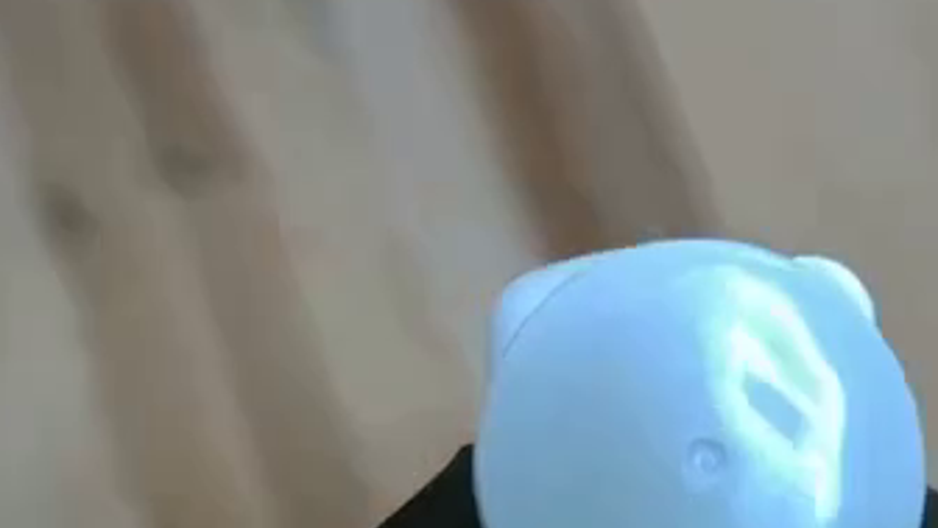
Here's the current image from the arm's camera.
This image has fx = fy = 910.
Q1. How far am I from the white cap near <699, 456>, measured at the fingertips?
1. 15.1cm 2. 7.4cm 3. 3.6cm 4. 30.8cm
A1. 3

